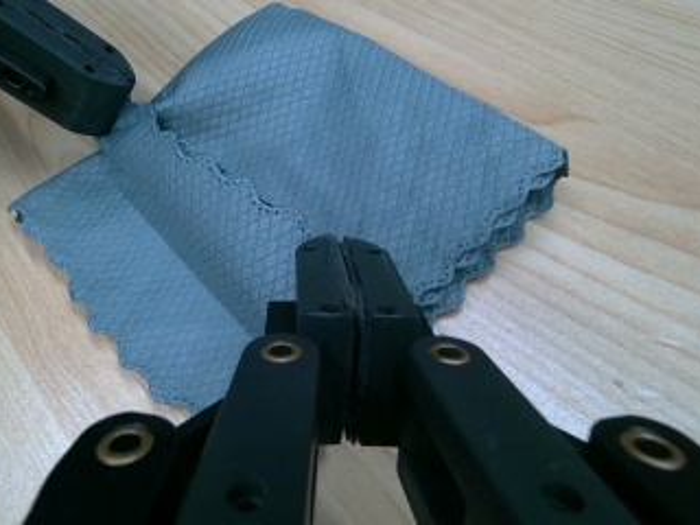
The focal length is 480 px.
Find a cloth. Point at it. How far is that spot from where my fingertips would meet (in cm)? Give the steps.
Where the fingertips would meet: pixel (336, 298), depth ~ 11.2 cm
Cloth: pixel (300, 141), depth ~ 13.7 cm
Forward = object depth - fingertip depth = 13.7 - 11.2 = 2.5 cm
Right of the fingertips ~ -0.8 cm
Down from the fingertips ~ -4.4 cm
Total distance = sqrt(forward**2 + right**2 + down**2) = sqrt(2.5**2 + (-0.8)**2 + (-4.4)**2) = 5.1 cm
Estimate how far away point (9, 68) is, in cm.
12.7
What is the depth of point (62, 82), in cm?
13.2
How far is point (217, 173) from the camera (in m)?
0.121
